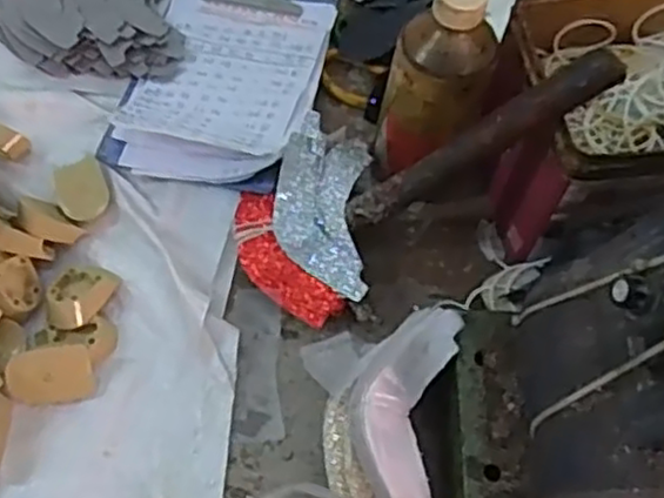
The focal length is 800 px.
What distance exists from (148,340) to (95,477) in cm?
10.2

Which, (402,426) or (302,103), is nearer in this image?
(402,426)

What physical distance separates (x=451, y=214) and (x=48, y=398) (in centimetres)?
33.3

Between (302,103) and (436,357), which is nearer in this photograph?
(436,357)

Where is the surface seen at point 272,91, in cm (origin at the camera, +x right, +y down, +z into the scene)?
(-5.0, -13.0, 65.6)

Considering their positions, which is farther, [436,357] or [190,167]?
[190,167]

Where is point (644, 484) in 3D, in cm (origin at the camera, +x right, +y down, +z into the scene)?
(14.2, 10.8, 38.2)

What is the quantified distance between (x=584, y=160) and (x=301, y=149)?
200 millimetres

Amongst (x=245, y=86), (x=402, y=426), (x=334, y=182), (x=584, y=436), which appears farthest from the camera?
(x=245, y=86)

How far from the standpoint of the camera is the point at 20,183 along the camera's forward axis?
64.1 centimetres

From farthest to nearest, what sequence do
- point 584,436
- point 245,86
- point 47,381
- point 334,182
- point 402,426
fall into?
1. point 245,86
2. point 334,182
3. point 47,381
4. point 402,426
5. point 584,436

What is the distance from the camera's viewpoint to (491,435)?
1.573ft

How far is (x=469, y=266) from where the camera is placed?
0.617m

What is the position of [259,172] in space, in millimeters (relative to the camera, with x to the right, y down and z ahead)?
(-56, -58, 599)

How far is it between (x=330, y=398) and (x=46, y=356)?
19.9 centimetres

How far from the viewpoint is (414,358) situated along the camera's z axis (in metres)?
0.497

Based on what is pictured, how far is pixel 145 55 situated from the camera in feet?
2.191

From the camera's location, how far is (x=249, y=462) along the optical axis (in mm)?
537

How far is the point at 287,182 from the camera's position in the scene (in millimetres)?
594

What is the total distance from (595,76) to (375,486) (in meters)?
0.268

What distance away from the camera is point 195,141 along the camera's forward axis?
59.8cm

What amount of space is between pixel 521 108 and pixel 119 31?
1.159 ft

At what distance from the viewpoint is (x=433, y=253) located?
624 millimetres
